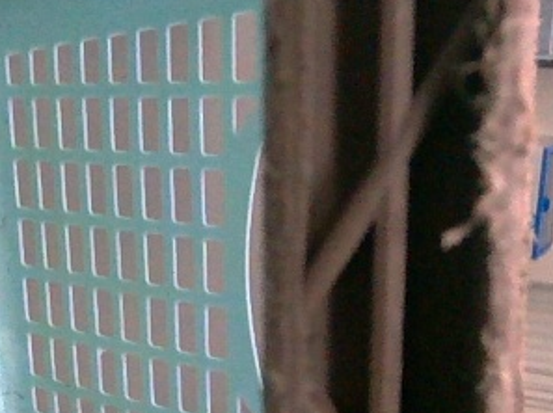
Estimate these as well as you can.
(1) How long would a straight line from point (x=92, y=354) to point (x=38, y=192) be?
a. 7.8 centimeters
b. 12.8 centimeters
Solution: a.
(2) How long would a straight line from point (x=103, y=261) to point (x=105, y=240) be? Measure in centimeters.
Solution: 1.0 centimeters
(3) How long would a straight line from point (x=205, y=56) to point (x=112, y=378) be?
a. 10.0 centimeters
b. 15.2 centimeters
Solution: b.
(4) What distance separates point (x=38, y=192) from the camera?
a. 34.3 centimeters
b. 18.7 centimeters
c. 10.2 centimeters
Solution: a.
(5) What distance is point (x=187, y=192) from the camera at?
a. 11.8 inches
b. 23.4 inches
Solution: a.
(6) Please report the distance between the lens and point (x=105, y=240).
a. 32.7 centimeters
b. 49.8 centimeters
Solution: a.
